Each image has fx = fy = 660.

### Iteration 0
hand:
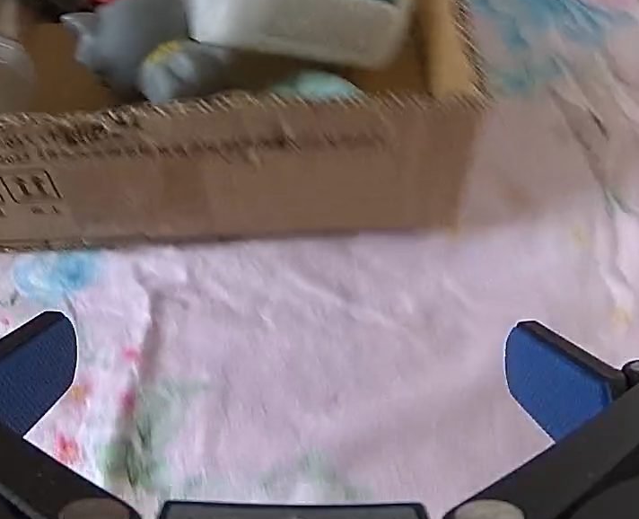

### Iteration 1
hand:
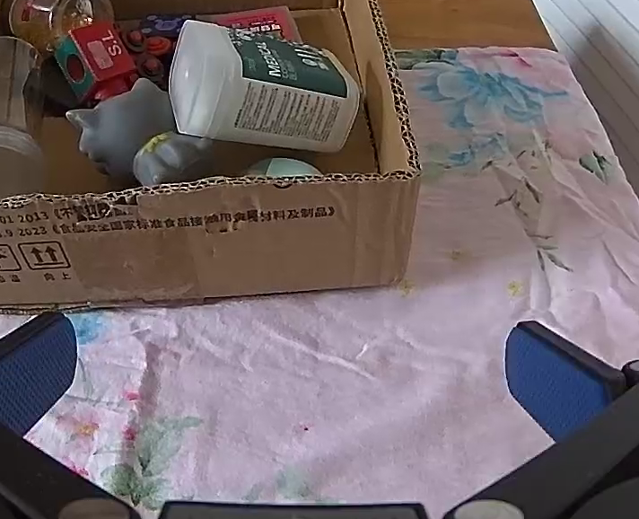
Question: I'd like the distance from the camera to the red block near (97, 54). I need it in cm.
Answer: 34.1

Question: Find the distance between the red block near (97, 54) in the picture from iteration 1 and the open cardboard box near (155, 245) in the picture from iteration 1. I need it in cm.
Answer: 13.3

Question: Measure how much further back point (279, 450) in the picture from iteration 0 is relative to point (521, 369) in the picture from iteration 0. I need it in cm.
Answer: 9.9

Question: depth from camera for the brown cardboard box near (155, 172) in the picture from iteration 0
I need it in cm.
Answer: 22.8

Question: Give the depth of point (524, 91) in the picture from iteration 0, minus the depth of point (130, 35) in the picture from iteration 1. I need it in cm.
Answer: -6.1

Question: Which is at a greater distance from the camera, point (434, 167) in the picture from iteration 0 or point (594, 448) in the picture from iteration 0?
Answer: point (434, 167) in the picture from iteration 0

